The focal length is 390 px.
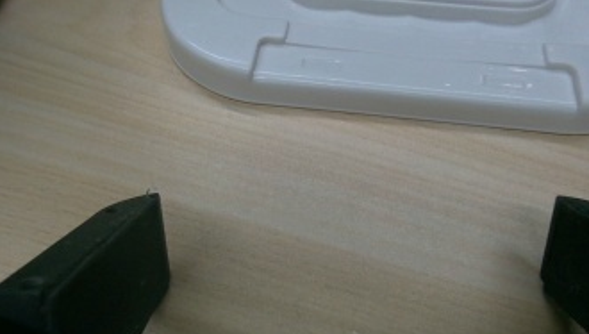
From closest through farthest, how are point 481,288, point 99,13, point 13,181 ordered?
1. point 481,288
2. point 13,181
3. point 99,13

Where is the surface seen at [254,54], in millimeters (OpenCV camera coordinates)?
(-12, -33, 118)

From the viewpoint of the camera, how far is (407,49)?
4.78 inches

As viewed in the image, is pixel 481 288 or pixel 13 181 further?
pixel 13 181

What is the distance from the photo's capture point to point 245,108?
12.3 centimetres

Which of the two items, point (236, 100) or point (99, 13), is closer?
point (236, 100)

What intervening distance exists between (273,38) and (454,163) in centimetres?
6.6

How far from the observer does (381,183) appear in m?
0.108

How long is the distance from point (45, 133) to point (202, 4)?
63 millimetres

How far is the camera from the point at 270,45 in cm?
12.1

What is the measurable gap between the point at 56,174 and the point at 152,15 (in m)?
0.068

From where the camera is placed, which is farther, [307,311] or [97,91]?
[97,91]

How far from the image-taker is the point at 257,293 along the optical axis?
95mm

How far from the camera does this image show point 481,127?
0.114m

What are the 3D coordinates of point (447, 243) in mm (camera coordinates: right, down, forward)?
(40, 20, 98)

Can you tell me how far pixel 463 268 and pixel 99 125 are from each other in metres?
0.113

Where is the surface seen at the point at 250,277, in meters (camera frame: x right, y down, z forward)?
(-0.011, 0.028, 0.097)

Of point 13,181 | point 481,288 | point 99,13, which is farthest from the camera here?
point 99,13

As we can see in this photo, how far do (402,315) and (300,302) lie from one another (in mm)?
25

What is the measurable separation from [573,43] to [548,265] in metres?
0.082

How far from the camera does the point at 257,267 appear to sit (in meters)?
0.098

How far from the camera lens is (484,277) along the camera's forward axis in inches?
3.66

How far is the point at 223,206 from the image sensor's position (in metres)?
0.107
